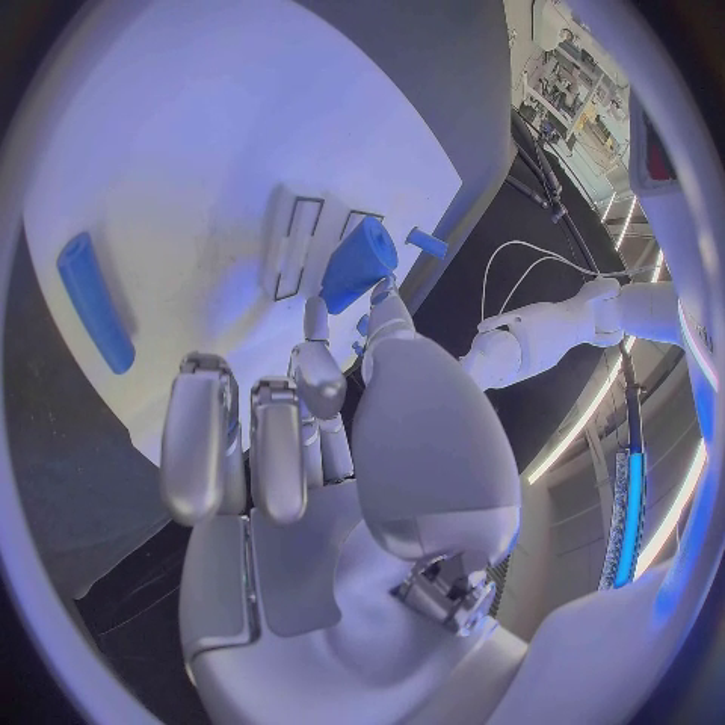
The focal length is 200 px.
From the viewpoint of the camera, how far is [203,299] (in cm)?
9.0

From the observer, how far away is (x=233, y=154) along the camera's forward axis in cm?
5.6

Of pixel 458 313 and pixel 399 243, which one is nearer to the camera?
pixel 399 243

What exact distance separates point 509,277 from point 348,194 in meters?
0.616

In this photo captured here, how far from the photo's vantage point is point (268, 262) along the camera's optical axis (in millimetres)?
109

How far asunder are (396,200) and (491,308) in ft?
1.814

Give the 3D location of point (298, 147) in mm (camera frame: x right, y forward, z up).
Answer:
(-26, 73, 79)

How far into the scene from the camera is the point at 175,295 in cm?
7.5

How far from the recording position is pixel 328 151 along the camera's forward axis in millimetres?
85

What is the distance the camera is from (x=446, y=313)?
0.635m

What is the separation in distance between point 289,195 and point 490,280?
64.2 centimetres

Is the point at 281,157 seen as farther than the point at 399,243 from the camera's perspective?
No

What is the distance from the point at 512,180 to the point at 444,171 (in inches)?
19.79

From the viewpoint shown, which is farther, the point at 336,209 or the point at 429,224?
the point at 429,224

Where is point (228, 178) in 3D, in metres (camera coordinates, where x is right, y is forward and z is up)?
(-0.051, 0.061, 0.059)

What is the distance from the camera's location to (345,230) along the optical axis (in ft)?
0.457

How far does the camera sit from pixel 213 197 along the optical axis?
62mm
